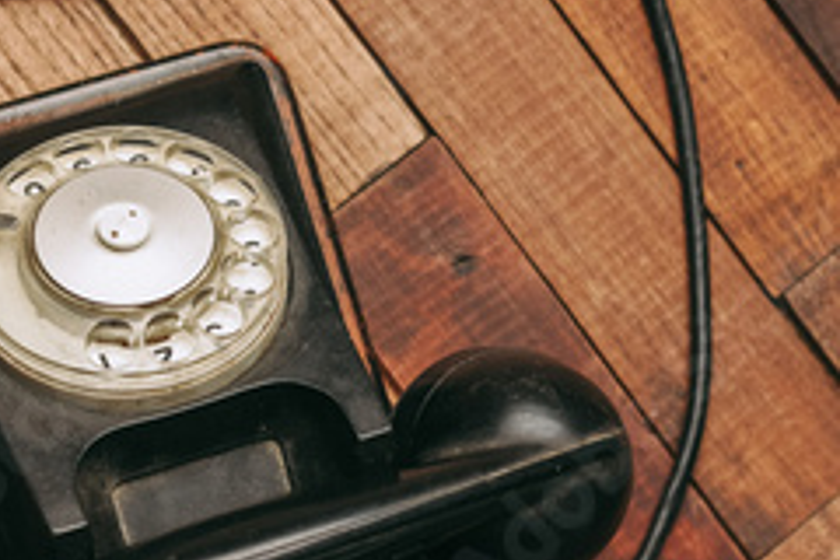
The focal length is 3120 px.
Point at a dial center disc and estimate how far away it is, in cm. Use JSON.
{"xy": [124, 236], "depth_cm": 74.4}
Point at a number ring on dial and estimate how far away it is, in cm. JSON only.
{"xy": [124, 264], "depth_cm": 74.5}
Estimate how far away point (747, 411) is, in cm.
88.5
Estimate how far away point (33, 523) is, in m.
0.747
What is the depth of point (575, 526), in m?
0.739
